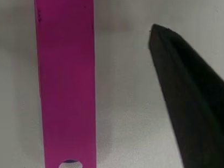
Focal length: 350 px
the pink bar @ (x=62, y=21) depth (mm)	117
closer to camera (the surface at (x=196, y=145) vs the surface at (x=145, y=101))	surface at (x=196, y=145)
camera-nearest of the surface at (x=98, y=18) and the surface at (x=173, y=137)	surface at (x=98, y=18)
